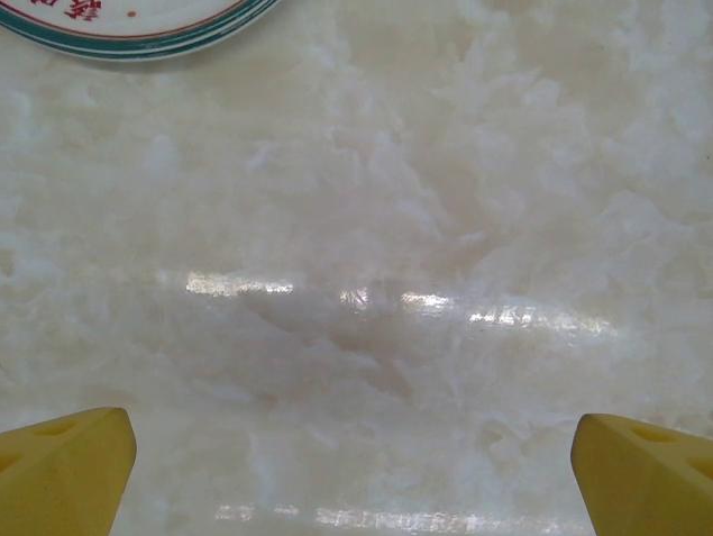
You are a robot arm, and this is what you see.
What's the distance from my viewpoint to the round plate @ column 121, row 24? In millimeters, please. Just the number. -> 197
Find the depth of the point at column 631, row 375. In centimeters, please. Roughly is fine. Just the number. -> 24
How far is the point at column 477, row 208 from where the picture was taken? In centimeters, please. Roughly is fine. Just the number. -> 23
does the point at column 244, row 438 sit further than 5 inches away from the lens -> yes
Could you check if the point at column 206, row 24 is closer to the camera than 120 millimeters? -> no
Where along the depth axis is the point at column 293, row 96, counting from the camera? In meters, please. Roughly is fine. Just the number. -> 0.22
